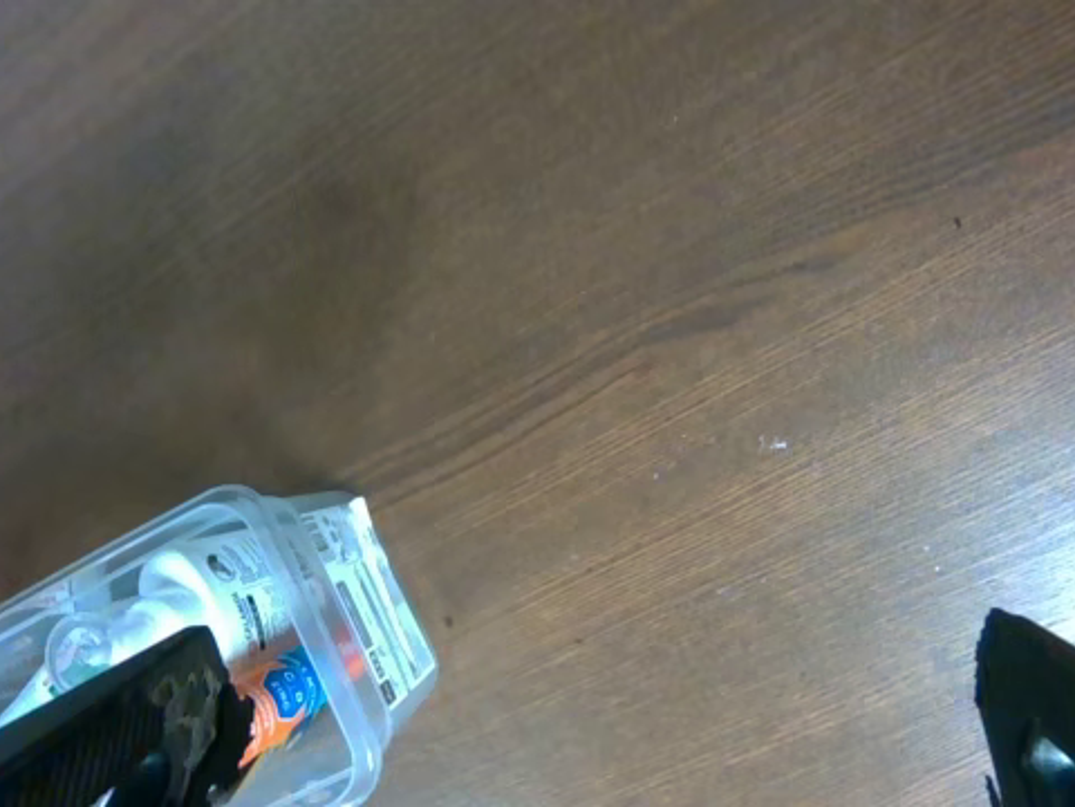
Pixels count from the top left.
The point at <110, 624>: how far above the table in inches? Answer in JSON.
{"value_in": 5.4}

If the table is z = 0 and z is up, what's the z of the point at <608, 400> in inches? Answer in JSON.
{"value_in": 0.0}

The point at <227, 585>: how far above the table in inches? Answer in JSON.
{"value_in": 3.4}

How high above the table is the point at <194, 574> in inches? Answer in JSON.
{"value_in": 3.9}

